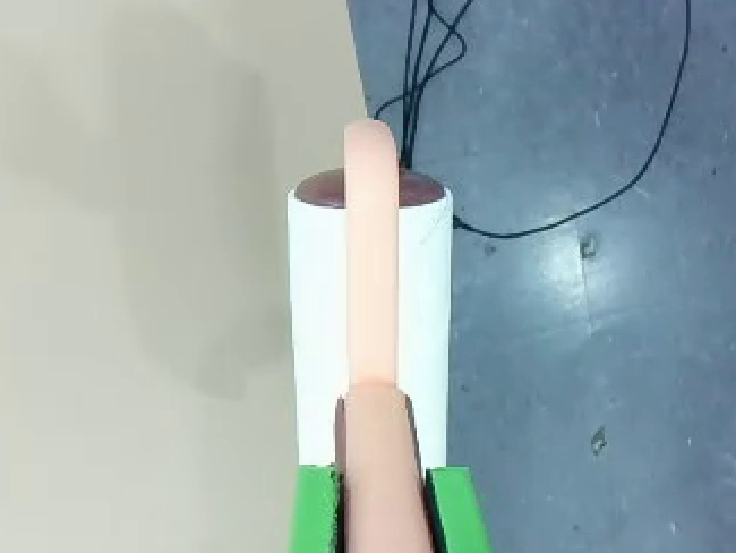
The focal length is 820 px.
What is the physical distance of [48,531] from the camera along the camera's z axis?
1.109ft

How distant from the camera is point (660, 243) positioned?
50.33 inches

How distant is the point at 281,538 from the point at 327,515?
231 millimetres

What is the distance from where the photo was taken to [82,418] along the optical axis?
1.078 feet

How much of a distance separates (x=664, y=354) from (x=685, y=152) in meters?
0.340

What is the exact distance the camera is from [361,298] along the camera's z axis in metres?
0.180

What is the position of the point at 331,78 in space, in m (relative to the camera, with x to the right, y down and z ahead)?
(-0.014, -0.076, 0.308)

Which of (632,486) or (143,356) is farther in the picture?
(632,486)

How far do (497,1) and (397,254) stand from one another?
3.587 ft

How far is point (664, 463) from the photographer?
53.71 inches

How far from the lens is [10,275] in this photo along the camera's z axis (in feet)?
1.029

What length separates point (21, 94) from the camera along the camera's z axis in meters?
0.300

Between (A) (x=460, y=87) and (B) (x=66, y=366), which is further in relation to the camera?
(A) (x=460, y=87)

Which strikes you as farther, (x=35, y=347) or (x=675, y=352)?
(x=675, y=352)

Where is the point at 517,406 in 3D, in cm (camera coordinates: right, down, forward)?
(24.3, 21.2, 131.4)

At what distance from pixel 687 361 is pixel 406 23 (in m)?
0.728

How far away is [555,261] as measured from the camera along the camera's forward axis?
1269 millimetres

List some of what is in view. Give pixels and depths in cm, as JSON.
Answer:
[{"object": "lint roller", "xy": [372, 316], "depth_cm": 18.0}]
